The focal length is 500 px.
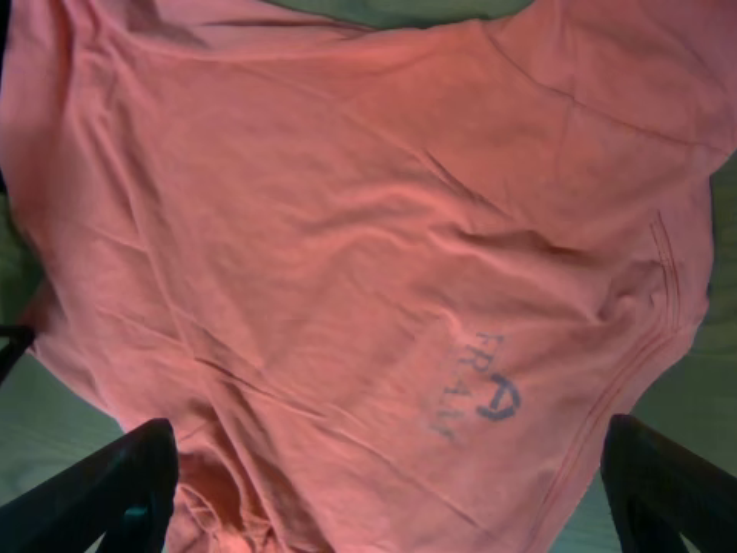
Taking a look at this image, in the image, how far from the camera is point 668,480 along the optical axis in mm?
72

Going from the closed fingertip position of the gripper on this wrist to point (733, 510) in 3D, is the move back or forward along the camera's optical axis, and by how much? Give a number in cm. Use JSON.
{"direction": "back", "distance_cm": 3.5}

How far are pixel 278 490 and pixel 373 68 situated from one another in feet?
1.178

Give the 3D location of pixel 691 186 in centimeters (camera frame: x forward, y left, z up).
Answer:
(33.1, -22.2, 6.2)

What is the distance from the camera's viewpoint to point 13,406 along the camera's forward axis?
1.688 feet

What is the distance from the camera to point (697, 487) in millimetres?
66

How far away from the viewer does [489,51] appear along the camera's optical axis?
36.5cm

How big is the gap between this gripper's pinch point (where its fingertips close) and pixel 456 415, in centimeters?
30.7

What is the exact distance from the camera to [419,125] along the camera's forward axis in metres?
0.382

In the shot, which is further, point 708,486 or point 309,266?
point 309,266

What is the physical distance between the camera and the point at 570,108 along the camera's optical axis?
351mm

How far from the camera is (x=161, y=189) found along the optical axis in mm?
450

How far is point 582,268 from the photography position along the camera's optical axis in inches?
13.95

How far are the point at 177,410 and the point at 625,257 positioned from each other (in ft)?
1.299

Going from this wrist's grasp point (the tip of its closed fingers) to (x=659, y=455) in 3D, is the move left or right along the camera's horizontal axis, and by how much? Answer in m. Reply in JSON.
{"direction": "right", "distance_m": 0.042}

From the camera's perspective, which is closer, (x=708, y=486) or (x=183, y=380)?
(x=708, y=486)

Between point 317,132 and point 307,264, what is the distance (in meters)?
0.108

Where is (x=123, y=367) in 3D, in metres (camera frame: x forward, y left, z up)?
(0.471, 0.228, -0.085)

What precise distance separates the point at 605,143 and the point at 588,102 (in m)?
0.032

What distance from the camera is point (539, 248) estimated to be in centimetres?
36.2

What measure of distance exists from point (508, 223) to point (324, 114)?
171 millimetres

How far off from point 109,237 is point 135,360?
11.7 centimetres

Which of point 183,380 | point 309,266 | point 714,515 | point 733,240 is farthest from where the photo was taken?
point 183,380

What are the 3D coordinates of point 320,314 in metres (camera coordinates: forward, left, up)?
(0.413, 0.039, -0.031)

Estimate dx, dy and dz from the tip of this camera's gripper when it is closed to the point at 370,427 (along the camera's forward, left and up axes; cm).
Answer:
(31.1, 0.1, -8.9)

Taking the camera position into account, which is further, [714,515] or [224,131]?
[224,131]

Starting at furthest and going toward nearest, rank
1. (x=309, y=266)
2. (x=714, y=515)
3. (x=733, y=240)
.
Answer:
(x=309, y=266) > (x=733, y=240) > (x=714, y=515)
